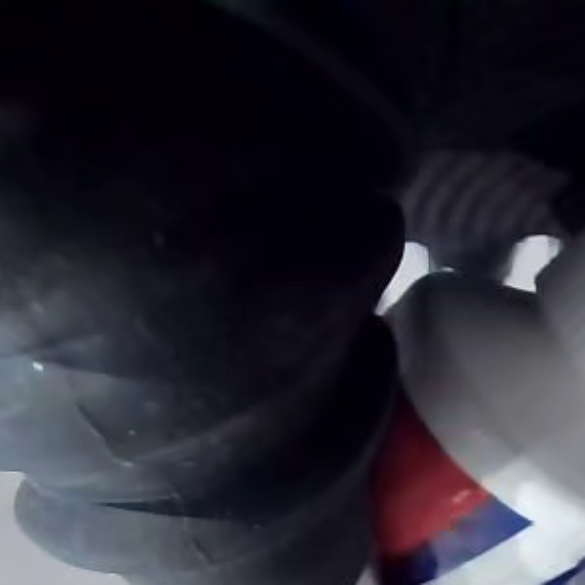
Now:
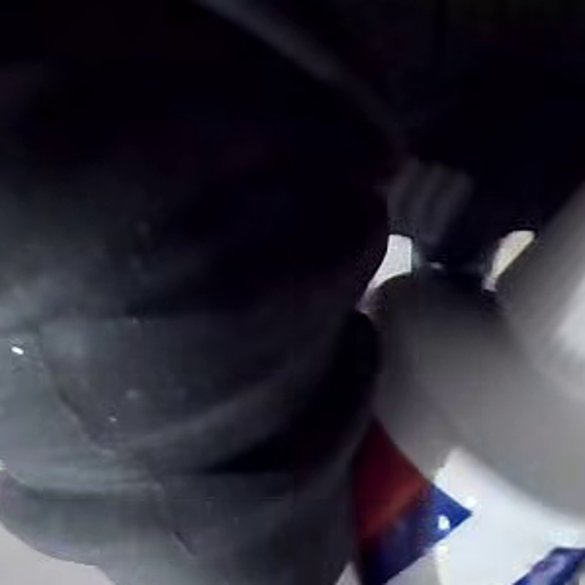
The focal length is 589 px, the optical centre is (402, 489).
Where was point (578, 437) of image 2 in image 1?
moved
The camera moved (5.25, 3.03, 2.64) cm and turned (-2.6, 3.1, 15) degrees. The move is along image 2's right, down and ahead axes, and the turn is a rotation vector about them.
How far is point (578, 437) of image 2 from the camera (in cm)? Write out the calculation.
Match in image 1: it moved, so can't triangulate
Depth ≈ 10.9 cm
